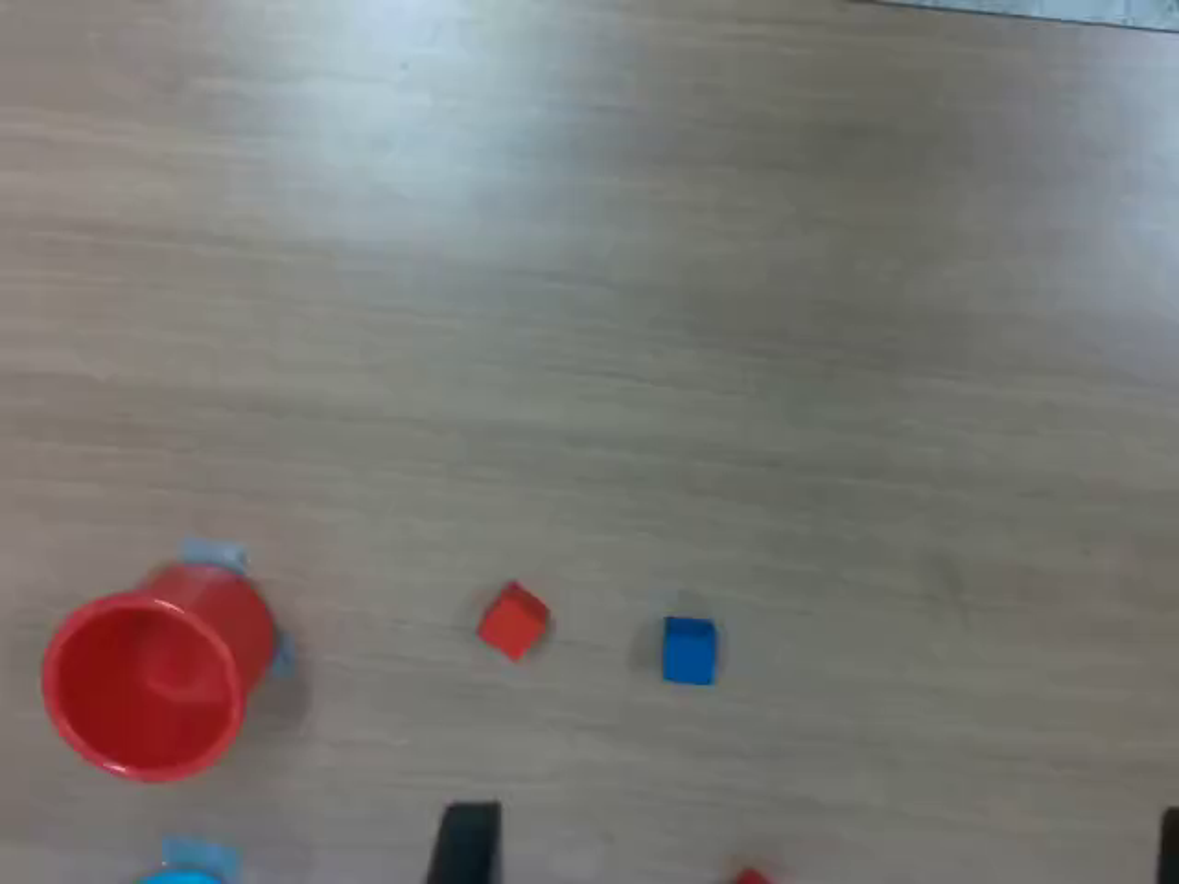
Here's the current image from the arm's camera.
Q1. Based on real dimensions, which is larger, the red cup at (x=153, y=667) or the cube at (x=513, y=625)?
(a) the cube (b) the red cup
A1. (b)

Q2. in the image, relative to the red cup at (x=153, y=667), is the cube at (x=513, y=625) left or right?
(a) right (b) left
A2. (a)

